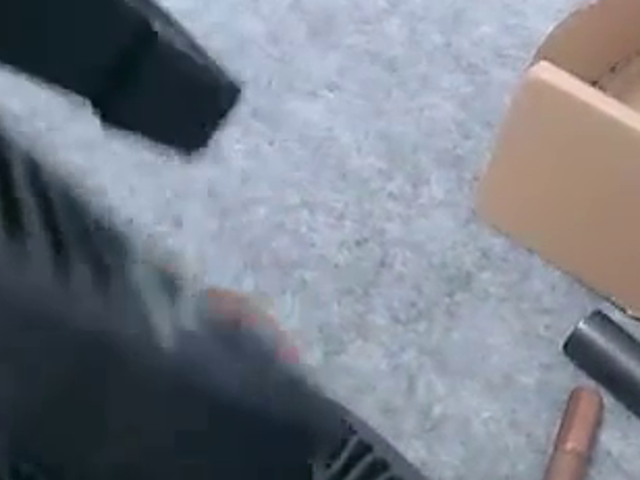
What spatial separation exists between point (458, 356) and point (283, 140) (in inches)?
4.35

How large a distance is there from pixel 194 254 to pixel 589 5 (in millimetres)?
167

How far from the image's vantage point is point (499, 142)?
325mm

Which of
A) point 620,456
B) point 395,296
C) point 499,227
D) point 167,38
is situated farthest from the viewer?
point 499,227

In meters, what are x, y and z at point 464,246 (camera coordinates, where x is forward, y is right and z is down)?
(0.339, 0.051, 0.002)

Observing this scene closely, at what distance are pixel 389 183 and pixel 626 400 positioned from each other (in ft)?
0.372

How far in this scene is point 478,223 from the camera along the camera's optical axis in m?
0.349

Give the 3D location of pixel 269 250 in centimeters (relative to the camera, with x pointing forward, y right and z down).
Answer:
(32.1, -1.7, 0.4)

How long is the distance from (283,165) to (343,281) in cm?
5.8

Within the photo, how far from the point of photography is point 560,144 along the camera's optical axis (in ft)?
1.017

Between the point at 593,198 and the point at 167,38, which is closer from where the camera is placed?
the point at 167,38

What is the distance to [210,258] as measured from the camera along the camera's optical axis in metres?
0.313

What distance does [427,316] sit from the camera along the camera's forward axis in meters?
0.314

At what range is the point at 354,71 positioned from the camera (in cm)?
39.7

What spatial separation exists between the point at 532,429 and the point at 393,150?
0.413 feet

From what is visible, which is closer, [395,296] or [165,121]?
[165,121]

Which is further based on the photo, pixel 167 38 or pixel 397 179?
pixel 397 179

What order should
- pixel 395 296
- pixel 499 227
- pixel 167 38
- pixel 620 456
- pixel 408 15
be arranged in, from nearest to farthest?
1. pixel 167 38
2. pixel 620 456
3. pixel 395 296
4. pixel 499 227
5. pixel 408 15

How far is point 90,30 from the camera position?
11.3 centimetres

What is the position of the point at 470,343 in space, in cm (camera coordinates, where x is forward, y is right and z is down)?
(31.0, 4.9, 3.4)

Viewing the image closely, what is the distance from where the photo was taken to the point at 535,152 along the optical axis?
0.318 metres

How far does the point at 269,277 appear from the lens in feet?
1.026

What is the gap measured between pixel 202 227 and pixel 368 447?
0.217 meters
